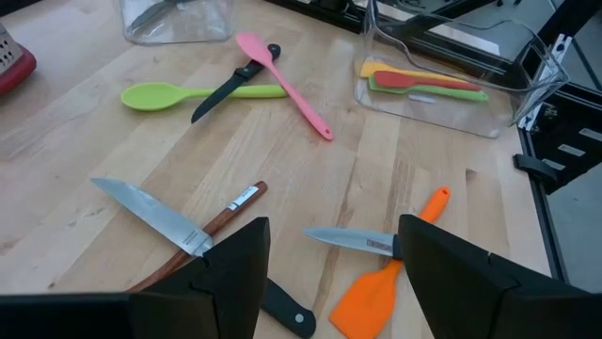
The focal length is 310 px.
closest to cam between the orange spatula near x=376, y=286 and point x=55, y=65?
The orange spatula near x=376, y=286.
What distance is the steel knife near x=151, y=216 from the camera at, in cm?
About 24.7 cm.
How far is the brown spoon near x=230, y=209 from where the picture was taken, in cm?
About 27.5 cm.
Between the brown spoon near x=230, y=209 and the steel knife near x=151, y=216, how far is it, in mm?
About 65 mm.
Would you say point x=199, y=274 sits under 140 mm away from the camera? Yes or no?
Yes.
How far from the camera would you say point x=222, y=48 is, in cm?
About 44.1 cm.
